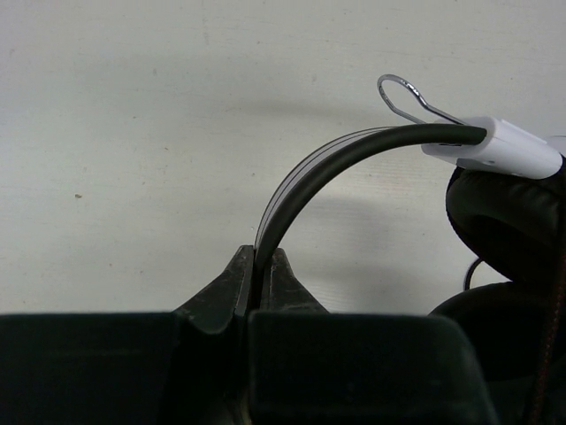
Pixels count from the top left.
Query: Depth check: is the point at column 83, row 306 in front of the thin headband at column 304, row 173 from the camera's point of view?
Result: no
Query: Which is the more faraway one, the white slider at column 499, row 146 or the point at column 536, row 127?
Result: point at column 536, row 127
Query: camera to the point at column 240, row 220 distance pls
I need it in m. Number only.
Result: 0.363
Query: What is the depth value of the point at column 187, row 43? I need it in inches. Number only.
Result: 14.3
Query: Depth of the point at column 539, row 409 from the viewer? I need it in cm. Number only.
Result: 14.1
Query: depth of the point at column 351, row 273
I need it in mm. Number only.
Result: 362
